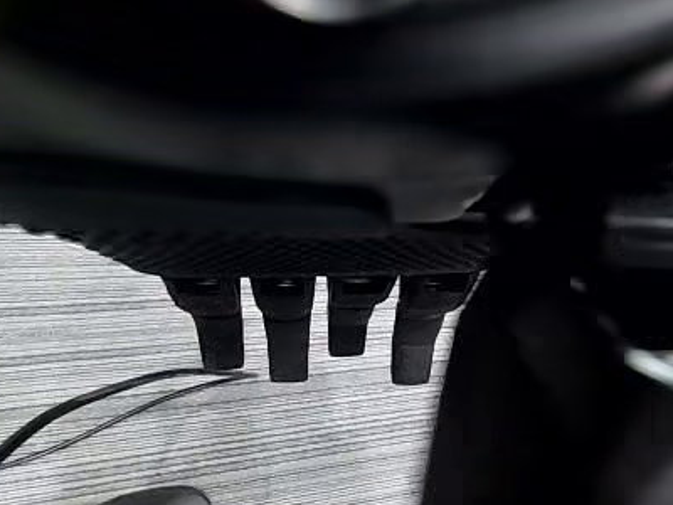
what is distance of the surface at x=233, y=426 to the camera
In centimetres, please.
Around 55.4 centimetres

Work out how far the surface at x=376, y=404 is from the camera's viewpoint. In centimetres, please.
Around 62.0 centimetres

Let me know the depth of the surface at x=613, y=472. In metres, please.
Around 0.058 metres

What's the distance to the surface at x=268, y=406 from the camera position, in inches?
Around 22.6 inches

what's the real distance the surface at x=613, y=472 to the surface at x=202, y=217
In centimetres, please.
Around 6.1 centimetres

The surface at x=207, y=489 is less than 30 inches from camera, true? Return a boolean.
True

